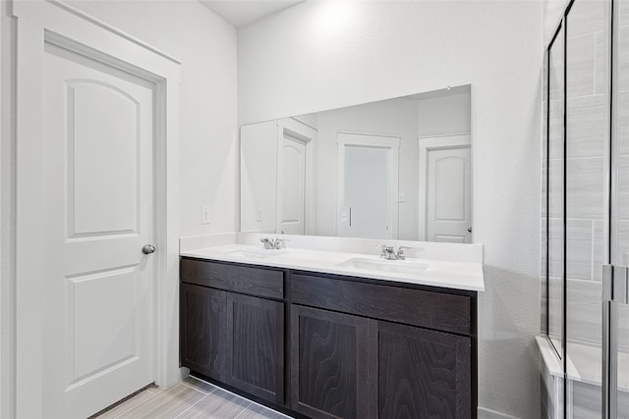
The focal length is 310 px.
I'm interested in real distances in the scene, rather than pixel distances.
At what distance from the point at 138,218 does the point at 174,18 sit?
1.37m

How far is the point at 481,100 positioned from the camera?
5.68 feet

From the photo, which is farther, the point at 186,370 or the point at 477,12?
the point at 186,370

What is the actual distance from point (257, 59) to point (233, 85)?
291mm

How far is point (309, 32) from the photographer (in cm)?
229

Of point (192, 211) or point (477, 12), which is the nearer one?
point (477, 12)

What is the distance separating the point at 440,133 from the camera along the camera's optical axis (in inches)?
72.8

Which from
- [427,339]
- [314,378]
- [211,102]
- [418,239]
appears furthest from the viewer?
[211,102]

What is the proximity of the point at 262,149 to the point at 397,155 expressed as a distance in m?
1.08

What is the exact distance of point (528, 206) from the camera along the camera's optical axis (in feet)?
5.37

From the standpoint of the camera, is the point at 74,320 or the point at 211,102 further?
the point at 211,102

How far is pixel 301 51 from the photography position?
7.61 ft

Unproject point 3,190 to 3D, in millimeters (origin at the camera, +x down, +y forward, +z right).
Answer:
(-80, 1342, -1338)

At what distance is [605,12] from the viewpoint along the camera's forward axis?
3.15 feet

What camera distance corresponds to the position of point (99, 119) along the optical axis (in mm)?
1761

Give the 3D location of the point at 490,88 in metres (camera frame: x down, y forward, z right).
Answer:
(-0.66, 1.71, 0.97)

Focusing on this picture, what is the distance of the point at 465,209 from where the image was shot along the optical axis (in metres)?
1.79

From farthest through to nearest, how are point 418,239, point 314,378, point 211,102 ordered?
1. point 211,102
2. point 418,239
3. point 314,378

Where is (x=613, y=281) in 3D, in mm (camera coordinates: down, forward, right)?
(208, 906, 870)

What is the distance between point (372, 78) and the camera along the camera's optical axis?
80.5 inches

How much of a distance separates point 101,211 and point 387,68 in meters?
1.92

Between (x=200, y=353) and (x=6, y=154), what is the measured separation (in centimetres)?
149

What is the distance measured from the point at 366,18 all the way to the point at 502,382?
232 centimetres
